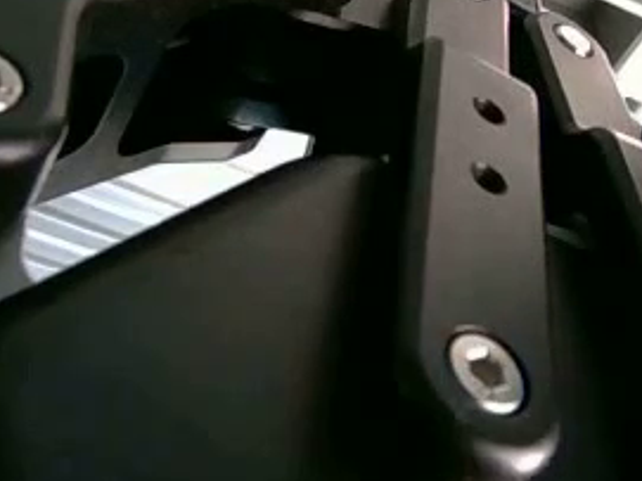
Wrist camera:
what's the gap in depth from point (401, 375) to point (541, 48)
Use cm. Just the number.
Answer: 5.6
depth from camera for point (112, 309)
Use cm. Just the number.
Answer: 7.1
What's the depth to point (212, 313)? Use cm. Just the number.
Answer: 7.5
